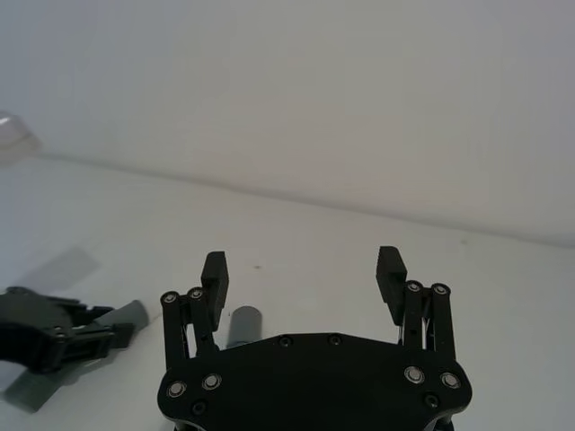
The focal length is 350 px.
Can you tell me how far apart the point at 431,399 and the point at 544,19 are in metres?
0.401

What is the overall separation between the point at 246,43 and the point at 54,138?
0.340 metres

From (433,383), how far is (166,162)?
487 mm

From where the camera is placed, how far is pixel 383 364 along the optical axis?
106 millimetres

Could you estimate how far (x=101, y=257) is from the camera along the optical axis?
1.256ft

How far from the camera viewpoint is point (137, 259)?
384mm

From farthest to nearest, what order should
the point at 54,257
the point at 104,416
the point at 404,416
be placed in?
the point at 54,257
the point at 104,416
the point at 404,416

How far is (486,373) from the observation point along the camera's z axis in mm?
293

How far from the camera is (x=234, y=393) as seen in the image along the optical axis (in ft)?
0.325

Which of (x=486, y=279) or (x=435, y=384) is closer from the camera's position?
(x=435, y=384)

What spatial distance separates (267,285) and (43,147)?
0.441 m

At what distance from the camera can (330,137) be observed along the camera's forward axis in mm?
449

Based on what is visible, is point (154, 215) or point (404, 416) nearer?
point (404, 416)

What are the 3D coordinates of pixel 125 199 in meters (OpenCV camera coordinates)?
(-0.223, -0.021, 0.478)

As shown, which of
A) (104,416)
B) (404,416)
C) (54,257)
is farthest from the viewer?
(54,257)

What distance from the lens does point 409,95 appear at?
402 mm

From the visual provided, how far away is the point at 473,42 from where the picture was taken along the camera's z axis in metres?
0.361

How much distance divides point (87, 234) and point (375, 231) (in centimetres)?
34.9

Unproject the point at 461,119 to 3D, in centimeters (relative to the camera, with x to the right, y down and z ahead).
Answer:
(19.9, -11.1, 40.7)

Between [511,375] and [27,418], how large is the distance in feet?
1.221

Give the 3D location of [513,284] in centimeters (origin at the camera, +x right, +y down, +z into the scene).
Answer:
(24.6, 7.6, 38.5)

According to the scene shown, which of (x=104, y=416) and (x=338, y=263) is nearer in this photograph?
(x=104, y=416)

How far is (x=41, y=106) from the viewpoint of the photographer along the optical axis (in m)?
0.499
